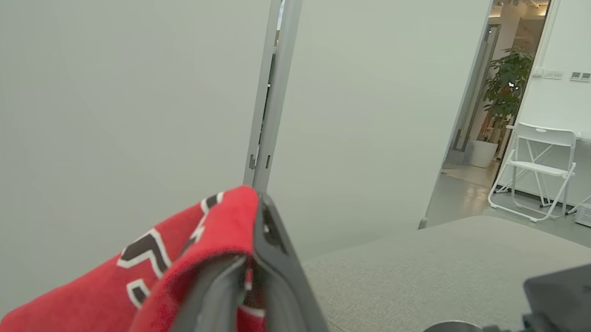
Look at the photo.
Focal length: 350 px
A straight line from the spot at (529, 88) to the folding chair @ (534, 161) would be 31.9 in long.
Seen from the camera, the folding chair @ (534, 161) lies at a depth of 143.1 in.
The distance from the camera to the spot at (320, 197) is 42.5 in.
